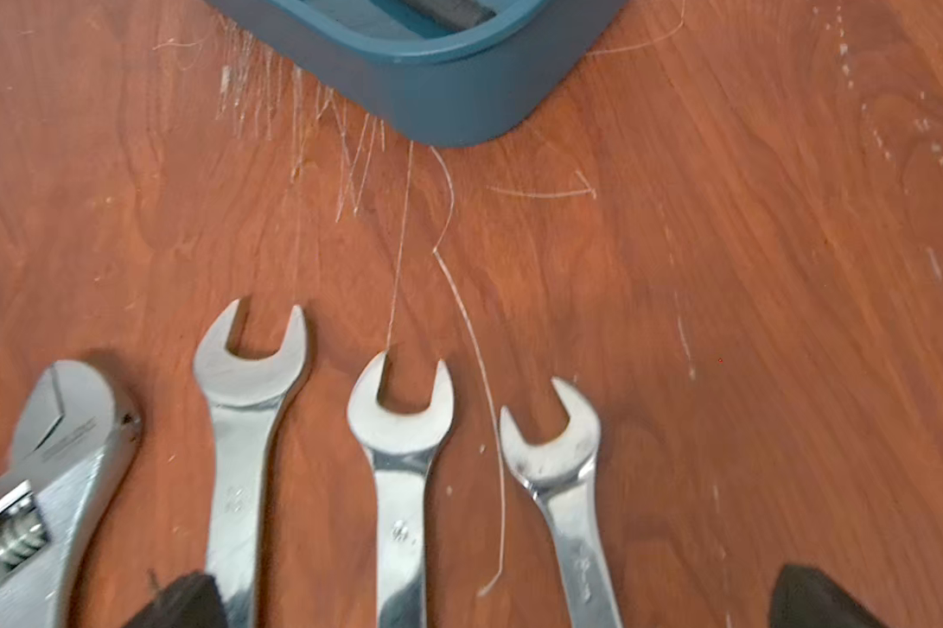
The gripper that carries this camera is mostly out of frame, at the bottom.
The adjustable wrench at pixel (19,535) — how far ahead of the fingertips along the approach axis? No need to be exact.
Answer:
Approx. 67 mm
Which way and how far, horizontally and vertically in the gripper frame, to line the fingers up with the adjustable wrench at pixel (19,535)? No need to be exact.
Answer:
Left: 156 mm, down: 62 mm
